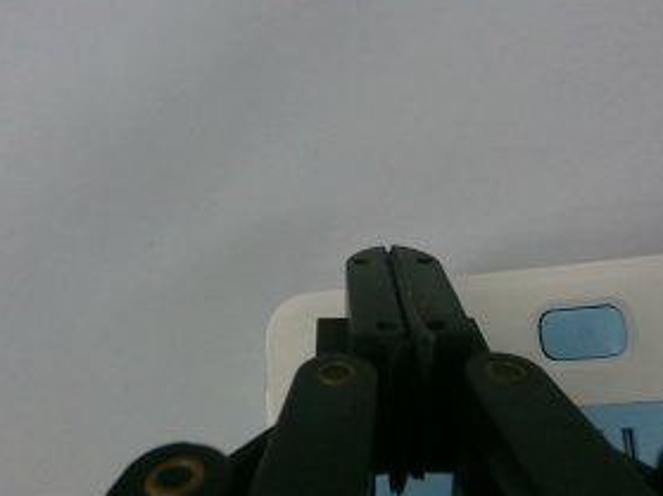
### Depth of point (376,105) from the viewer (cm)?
16.0 cm or so.

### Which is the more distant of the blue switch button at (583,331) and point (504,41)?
Point (504,41) sits farther back.

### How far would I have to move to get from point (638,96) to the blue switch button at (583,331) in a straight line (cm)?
Best guess: 7.7 cm.

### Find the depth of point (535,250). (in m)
Approximately 0.146 m.

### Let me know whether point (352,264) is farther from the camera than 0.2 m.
No

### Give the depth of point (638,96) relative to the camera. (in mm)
Point (638,96) sits about 145 mm away.

